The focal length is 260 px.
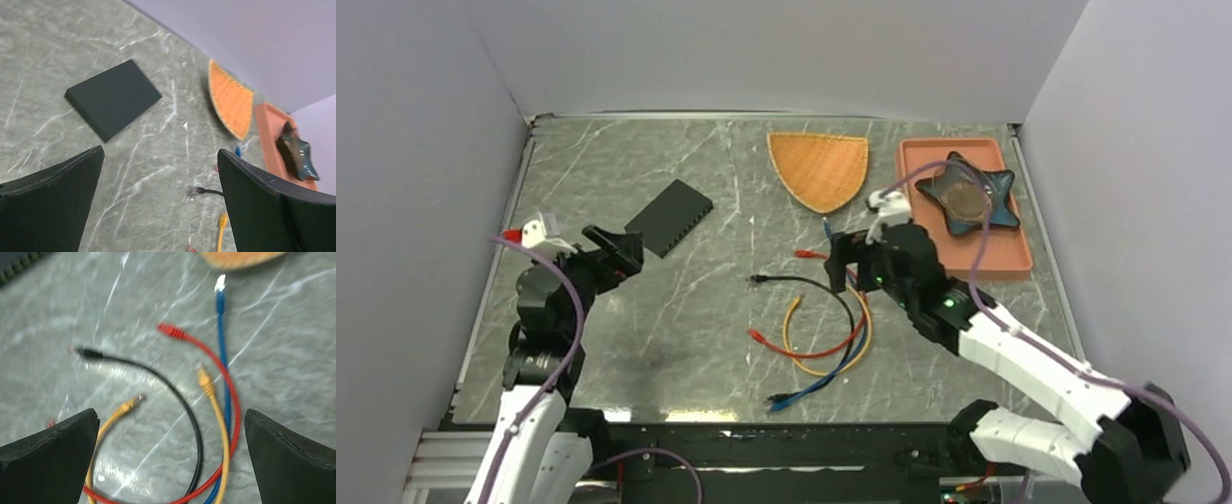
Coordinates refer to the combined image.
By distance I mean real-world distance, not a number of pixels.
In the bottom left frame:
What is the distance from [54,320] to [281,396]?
31.9cm

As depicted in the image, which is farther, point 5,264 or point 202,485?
point 5,264

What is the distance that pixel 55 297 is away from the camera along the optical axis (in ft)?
1.253

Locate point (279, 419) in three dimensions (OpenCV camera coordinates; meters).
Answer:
(0.124, 0.046, 0.281)

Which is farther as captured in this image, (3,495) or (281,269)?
(281,269)

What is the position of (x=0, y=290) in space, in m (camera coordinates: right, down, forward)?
(-0.257, -0.134, 0.407)

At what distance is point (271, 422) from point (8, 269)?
425 mm

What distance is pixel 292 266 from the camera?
1.039 feet

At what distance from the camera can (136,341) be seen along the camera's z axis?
33.9cm

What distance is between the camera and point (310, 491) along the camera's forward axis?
7.2 centimetres

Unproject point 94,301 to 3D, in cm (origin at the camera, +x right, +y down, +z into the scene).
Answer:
(-10.1, -10.6, 36.6)

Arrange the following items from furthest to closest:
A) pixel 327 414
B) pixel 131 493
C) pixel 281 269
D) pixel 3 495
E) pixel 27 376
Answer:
1. pixel 27 376
2. pixel 281 269
3. pixel 131 493
4. pixel 327 414
5. pixel 3 495

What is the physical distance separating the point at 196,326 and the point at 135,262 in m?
0.132

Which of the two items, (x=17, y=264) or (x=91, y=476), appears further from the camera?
(x=17, y=264)

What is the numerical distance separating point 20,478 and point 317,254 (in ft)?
1.235

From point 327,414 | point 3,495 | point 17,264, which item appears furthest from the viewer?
point 17,264

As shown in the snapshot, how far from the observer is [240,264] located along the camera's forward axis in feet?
0.956

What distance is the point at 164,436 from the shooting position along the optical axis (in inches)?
11.98

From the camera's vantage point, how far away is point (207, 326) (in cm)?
32.3

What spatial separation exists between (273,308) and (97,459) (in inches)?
11.10

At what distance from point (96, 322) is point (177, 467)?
0.715 ft

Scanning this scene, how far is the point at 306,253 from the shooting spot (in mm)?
317

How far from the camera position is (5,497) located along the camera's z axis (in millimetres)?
73
